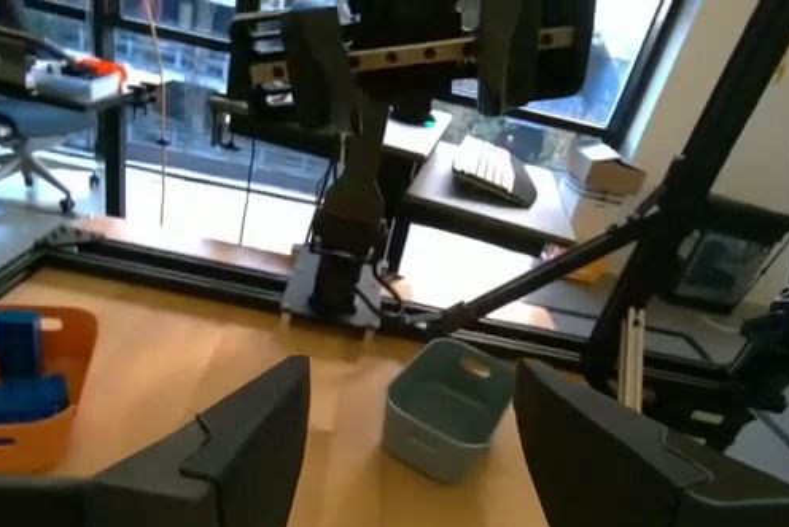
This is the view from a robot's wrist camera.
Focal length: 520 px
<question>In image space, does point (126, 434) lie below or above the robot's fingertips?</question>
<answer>below</answer>
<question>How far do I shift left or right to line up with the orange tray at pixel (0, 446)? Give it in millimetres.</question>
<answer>left: 273 millimetres</answer>
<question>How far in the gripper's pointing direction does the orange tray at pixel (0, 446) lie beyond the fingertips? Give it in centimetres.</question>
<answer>around 20.6 centimetres</answer>
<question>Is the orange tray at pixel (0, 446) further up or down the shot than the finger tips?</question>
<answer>down</answer>
